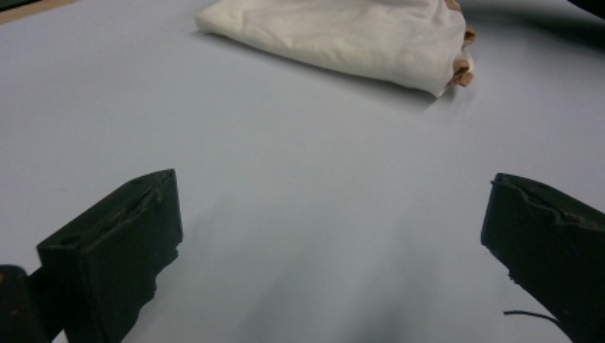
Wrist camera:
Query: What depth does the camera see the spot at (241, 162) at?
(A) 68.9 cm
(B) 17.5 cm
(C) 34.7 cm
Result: (B)
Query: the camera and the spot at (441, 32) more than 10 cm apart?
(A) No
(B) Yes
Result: (B)
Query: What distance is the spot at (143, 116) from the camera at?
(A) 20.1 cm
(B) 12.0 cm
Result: (A)
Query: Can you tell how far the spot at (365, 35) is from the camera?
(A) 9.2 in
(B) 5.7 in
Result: (A)
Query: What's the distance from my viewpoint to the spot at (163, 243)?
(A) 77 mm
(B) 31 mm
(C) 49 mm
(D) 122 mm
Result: (A)
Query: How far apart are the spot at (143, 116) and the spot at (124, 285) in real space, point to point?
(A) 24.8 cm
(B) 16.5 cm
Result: (B)
